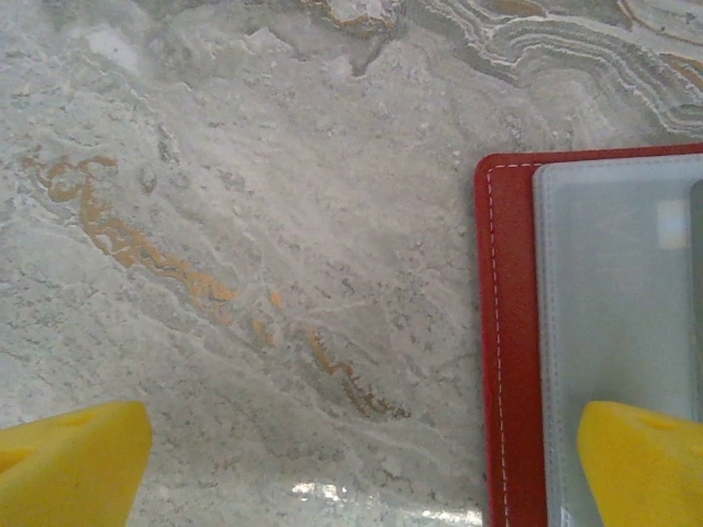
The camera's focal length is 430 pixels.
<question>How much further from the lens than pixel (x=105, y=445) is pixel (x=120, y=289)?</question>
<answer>Looks like 3.7 cm.</answer>
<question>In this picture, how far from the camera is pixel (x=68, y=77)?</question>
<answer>11.9 cm or so.</answer>
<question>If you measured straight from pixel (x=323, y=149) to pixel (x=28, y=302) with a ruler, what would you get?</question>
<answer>9.2 cm</answer>
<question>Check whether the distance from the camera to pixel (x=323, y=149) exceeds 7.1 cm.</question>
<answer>yes</answer>
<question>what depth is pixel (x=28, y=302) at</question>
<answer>Approximately 11.8 cm.</answer>
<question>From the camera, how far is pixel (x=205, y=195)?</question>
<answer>It's about 11.5 cm away.</answer>
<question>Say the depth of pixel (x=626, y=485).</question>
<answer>Close to 7.8 cm.</answer>
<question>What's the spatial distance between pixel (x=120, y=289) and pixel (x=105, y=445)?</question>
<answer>It comes to 4.9 cm.</answer>
